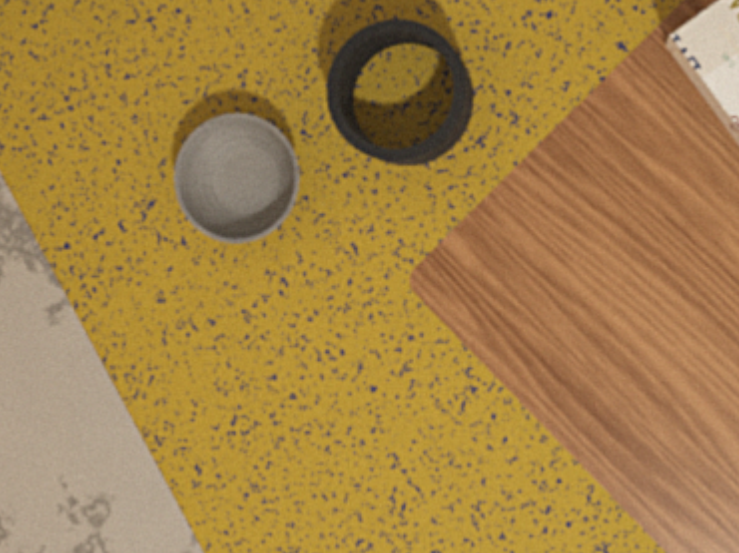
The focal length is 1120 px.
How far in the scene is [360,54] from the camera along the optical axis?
2.459ft

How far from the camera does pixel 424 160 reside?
755mm

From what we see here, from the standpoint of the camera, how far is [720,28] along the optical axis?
692 mm

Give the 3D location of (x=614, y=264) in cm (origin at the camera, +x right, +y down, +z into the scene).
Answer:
(16.4, -0.8, 74.9)

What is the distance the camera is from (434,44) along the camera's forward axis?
0.720 m

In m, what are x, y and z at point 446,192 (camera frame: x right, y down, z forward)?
(0.053, -0.058, 0.770)

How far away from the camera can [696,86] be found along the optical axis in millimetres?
734

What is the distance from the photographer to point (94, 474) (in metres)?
1.705

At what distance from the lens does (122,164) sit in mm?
816

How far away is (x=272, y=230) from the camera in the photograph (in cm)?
76.8

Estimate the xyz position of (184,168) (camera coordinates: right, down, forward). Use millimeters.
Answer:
(-128, -75, 784)

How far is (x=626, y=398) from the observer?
0.750 m

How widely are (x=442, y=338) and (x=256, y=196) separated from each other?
0.537 ft
